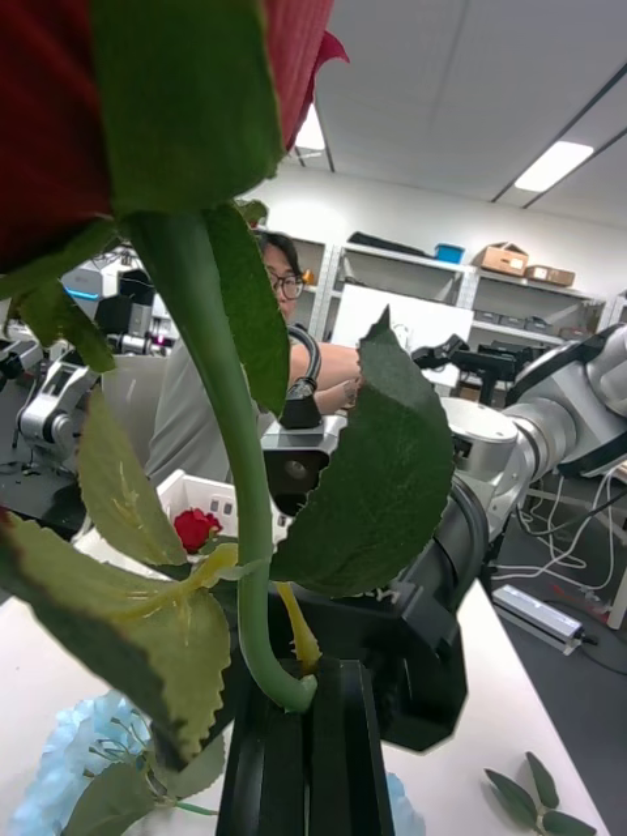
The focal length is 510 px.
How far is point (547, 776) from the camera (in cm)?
56.0
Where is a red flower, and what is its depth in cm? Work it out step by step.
Location: (192, 529)
Endpoints: (183, 512), (206, 539)
Size in pixels = √((206 - 183)² + (539 - 512)²) = 35 px
True size ≈ 5.6 cm
Distance = focal length · true size / size in pixels = 510 · 5.6 / 35 = 81.6 cm
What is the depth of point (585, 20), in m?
2.472
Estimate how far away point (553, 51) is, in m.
2.744
